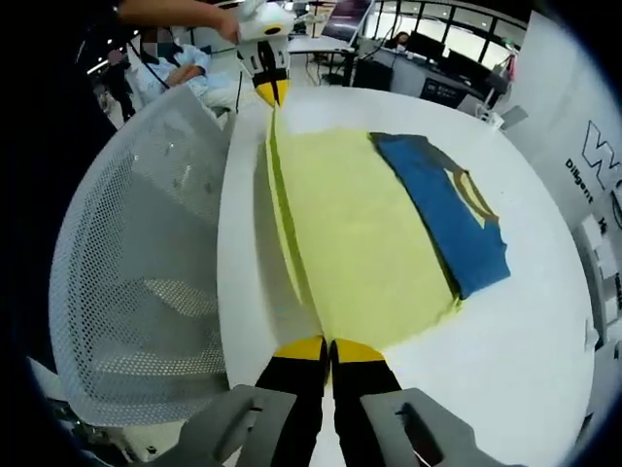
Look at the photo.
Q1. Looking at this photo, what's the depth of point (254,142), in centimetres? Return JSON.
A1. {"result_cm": 32.9}

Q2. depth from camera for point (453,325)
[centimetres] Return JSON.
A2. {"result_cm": 20.5}

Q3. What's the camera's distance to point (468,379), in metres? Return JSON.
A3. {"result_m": 0.169}

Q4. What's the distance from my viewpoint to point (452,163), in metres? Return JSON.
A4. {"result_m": 0.358}

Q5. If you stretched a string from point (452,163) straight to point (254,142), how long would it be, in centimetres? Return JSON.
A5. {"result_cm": 40.6}

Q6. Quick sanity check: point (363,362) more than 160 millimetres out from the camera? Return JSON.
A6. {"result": false}

